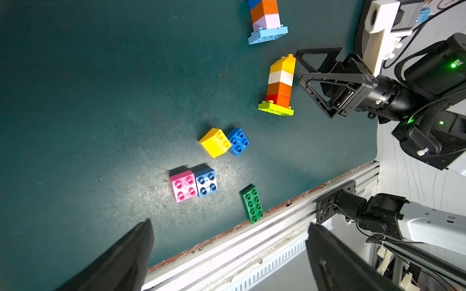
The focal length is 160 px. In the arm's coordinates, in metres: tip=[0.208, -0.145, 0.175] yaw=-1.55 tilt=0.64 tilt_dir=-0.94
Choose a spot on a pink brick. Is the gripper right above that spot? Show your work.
Pink brick: pixel (183, 182)
Going straight down, the gripper lands at: (171, 167)
Offset right in the image ~ 0.012 m
Offset up in the image ~ -0.018 m
Image right, in the arm's axes = (cos(yaw), sin(yaw)) = (cos(-1.55), sin(-1.55)) = (0.021, -1.000)
Image up, in the arm's axes = (-sin(yaw), cos(yaw)) = (1.000, 0.021)
Move = offset right * image right + offset up * image up = 0.012 * (0.021, -1.000) + (-0.018) * (1.000, 0.021) = (-0.018, -0.012) m
Target = tip + move = (0.208, -0.145) + (-0.018, -0.012) = (0.190, -0.157) m
Length of the move = sqrt((-0.018)**2 + (-0.012)**2) = 0.022 m
Lined up (within 0.02 m)? 0.022 >= 0.02, so no
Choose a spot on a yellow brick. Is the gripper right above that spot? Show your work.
Yellow brick: pixel (214, 141)
Going straight down, the gripper lands at: (171, 167)
Offset right in the image ~ 0.056 m
Offset up in the image ~ 0.033 m
Image right, in the arm's axes = (cos(yaw), sin(yaw)) = (cos(-1.55), sin(-1.55)) = (0.021, -1.000)
Image up, in the arm's axes = (-sin(yaw), cos(yaw)) = (1.000, 0.021)
Move = offset right * image right + offset up * image up = 0.056 * (0.021, -1.000) + 0.033 * (1.000, 0.021) = (0.034, -0.055) m
Target = tip + move = (0.208, -0.145) + (0.034, -0.055) = (0.242, -0.200) m
Length of the move = sqrt(0.034**2 + (-0.055)**2) = 0.065 m
Lined up (within 0.02 m)? 0.065 >= 0.02, so no
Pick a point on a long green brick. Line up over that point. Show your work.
Long green brick: pixel (250, 195)
Going straight down, the gripper lands at: (171, 167)
Offset right in the image ~ 0.136 m
Offset up in the image ~ -0.069 m
Image right, in the arm's axes = (cos(yaw), sin(yaw)) = (cos(-1.55), sin(-1.55)) = (0.021, -1.000)
Image up, in the arm's axes = (-sin(yaw), cos(yaw)) = (1.000, 0.021)
Move = offset right * image right + offset up * image up = 0.136 * (0.021, -1.000) + (-0.069) * (1.000, 0.021) = (-0.066, -0.137) m
Target = tip + move = (0.208, -0.145) + (-0.066, -0.137) = (0.142, -0.282) m
Length of the move = sqrt((-0.066)**2 + (-0.137)**2) = 0.152 m
Lined up before the move (within 0.02 m)? 0.152 >= 0.02, so no
